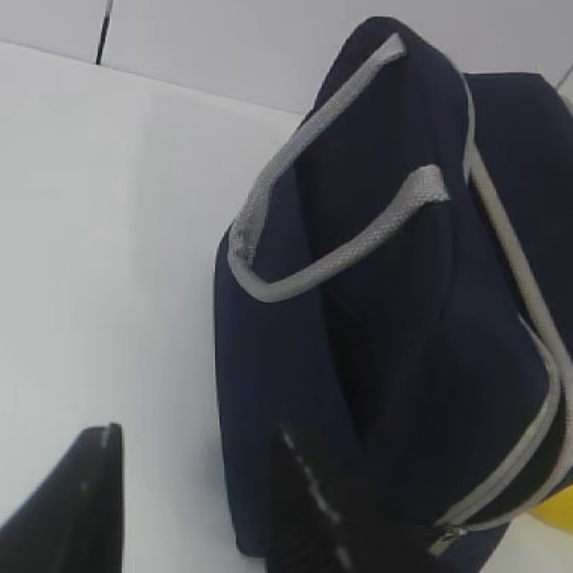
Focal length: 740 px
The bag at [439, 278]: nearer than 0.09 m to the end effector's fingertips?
no
